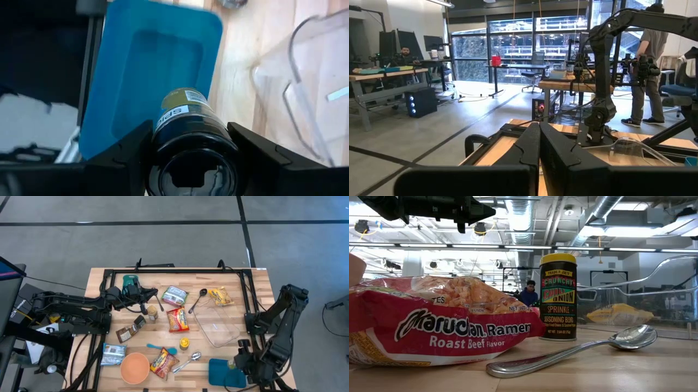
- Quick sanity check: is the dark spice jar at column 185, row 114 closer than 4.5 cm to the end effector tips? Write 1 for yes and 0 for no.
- 1
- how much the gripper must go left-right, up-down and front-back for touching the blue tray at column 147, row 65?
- left: 5.0 cm; up: 1.1 cm; forward: 16.1 cm
